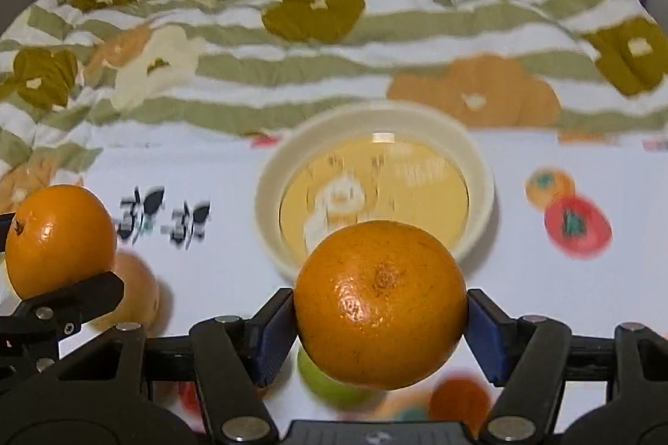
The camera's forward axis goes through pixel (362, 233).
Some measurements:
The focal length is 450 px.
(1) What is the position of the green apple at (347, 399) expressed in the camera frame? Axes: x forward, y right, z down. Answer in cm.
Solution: 25.8, -1.7, 12.9
